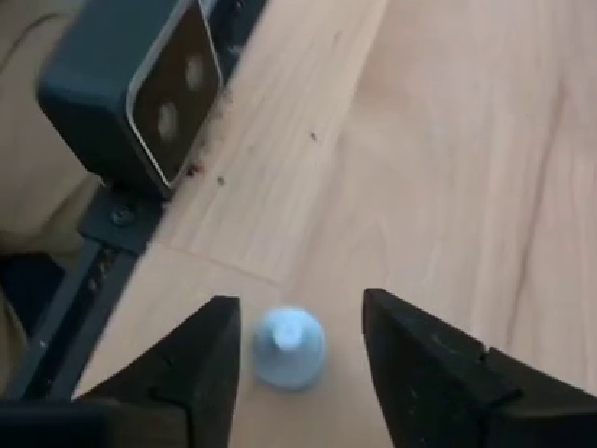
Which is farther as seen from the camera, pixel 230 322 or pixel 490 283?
pixel 490 283

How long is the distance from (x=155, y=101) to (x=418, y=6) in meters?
0.12

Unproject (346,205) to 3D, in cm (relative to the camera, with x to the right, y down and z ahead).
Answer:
(1.5, -0.6, 15.2)

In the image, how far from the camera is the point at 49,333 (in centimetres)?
13.2

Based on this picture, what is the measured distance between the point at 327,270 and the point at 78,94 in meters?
0.08

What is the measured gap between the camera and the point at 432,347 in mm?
77

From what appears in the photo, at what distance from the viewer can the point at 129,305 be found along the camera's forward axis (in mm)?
135

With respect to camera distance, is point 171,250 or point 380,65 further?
point 380,65

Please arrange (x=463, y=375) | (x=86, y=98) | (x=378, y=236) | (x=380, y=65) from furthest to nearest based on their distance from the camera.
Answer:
(x=380, y=65)
(x=378, y=236)
(x=86, y=98)
(x=463, y=375)

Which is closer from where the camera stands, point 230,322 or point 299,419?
point 230,322

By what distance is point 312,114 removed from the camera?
163mm

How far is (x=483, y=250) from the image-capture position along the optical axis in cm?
14.9

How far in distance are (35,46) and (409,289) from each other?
424mm

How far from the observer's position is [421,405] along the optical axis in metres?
0.08

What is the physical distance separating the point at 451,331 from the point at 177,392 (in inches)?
1.95

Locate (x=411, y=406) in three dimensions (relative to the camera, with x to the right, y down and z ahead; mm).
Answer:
(19, 32, 83)

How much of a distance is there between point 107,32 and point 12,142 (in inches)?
14.20

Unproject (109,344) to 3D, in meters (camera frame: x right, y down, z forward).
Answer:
(-0.055, 0.035, 0.131)

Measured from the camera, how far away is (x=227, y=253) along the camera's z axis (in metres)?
0.14

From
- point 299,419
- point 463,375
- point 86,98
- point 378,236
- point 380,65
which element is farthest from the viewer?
point 380,65

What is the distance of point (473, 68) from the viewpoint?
0.17 m

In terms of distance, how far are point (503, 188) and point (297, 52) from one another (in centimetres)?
8.6

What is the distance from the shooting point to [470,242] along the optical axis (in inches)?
5.89
